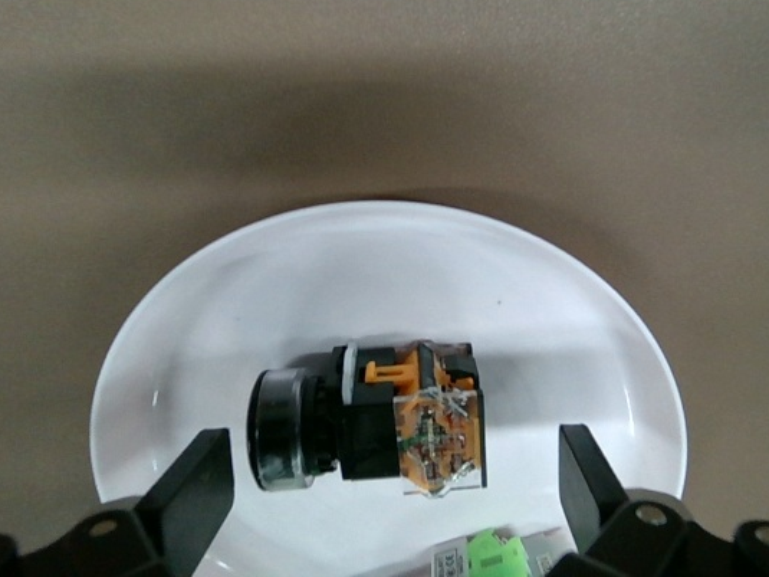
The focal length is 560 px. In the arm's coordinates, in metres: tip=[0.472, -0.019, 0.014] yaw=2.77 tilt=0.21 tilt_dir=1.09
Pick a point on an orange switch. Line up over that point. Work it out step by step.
Orange switch: at (385, 416)
Going straight down, the gripper lands at: (394, 436)
Error right in the image ≈ -0.001 m
Error up in the image ≈ 0.014 m
Image right, in the arm's axes = (cos(yaw), sin(yaw)) = (cos(2.77), sin(2.77)) = (-0.932, 0.363)
Image up, in the arm's axes = (-sin(yaw), cos(yaw)) = (-0.363, -0.932)
Move = error right × image right + error up × image up = -0.001 × (-0.932, 0.363) + 0.014 × (-0.363, -0.932) = (-0.004, -0.013) m
New position = tip + move = (0.472, -0.019) + (-0.004, -0.013) = (0.468, -0.032) m
Length of the move = √((-0.004)² + (-0.013)²) = 0.014 m
Lined up before moving (within 0.02 m)? 0.014 < 0.02, so yes
